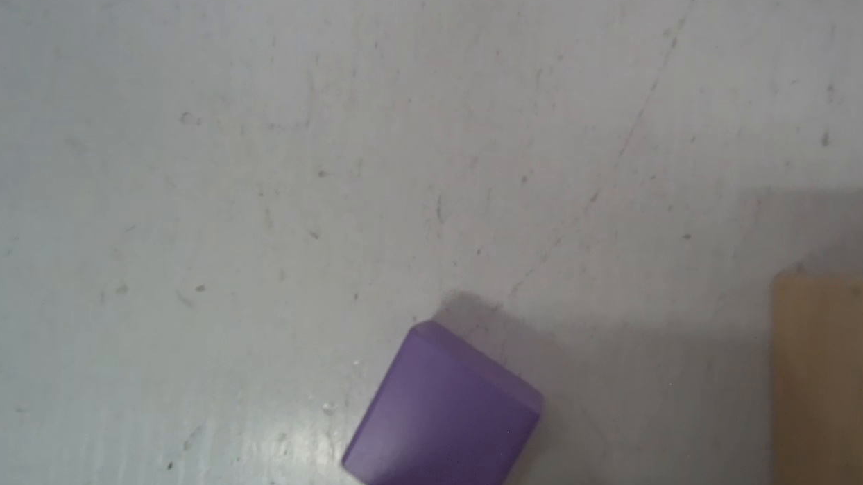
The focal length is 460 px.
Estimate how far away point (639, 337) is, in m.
0.09
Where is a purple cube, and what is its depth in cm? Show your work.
Pixel: (454, 413)
Opposite edges: (374, 396), (508, 471)
Size in pixels = √((508 - 374)² + (471 - 396)²) = 154 px
Physical size ≈ 2.8 cm
Depth = focal length × physical size / size in pixels = 460 × 2.8 / 154 = 8.4 cm
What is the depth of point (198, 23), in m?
0.11
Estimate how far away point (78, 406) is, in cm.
11.3
